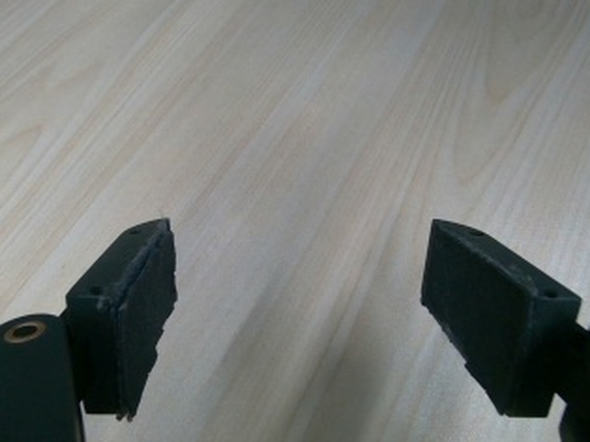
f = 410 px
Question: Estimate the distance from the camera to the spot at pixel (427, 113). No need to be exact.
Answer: About 17 cm.

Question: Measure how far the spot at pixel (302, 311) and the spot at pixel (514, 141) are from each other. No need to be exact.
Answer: About 10 cm.

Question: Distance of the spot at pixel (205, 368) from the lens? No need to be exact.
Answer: About 13 cm.

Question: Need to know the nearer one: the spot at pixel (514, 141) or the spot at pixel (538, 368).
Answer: The spot at pixel (538, 368).

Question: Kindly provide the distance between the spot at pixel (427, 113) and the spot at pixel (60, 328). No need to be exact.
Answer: About 15 cm.

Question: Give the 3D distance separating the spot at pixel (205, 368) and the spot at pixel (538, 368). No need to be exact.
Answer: About 9 cm.

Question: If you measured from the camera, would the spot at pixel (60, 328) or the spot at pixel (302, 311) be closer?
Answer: The spot at pixel (60, 328).

